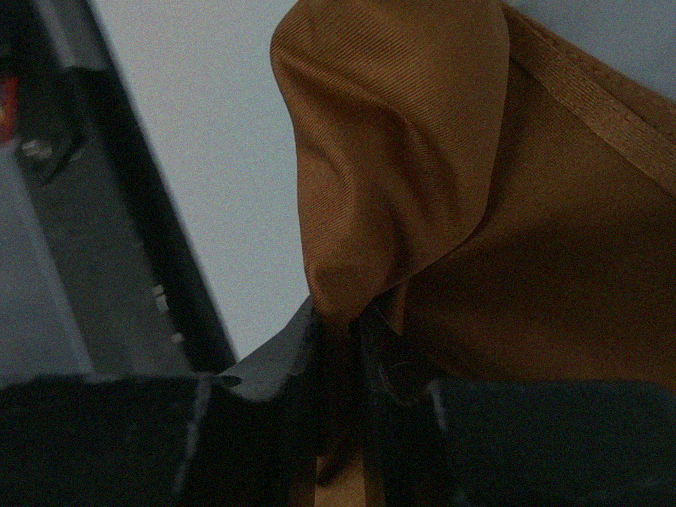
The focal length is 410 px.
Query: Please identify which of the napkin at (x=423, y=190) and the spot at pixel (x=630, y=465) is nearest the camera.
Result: The spot at pixel (x=630, y=465) is nearer.
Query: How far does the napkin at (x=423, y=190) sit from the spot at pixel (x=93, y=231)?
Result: Estimated: 241 mm.
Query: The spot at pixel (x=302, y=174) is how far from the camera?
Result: Roughly 122 mm.
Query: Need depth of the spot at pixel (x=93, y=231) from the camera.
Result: The spot at pixel (x=93, y=231) sits about 271 mm away.
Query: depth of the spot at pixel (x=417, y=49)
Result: Roughly 100 mm from the viewpoint.
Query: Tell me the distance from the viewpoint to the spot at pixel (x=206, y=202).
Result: 207 mm from the camera.
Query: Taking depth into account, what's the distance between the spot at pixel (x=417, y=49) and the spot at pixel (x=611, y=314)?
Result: Best guess: 92 mm.
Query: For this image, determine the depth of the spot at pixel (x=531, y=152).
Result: Looks like 122 mm.
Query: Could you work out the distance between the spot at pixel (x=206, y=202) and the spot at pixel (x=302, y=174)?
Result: Roughly 102 mm.
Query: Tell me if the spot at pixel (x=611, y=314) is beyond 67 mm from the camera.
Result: Yep.
